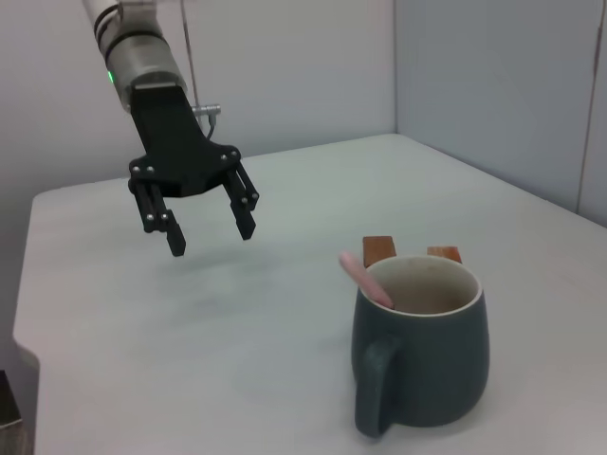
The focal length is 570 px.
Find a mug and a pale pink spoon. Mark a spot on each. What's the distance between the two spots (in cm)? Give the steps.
Mug: at (420, 353), depth ≈ 34.7 cm
Pale pink spoon: at (353, 265), depth ≈ 34.8 cm
Difference in the image plane ≈ 6.6 cm
Depth difference = 34.8 - 34.7 = 0.1 cm
Straight-line distance = √(difference in the image plane² + depth difference²) = √(6.6² + 0.1²) = 6.6 cm
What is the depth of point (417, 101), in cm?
94.3
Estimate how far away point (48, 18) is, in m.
0.809
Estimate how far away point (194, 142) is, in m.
0.486
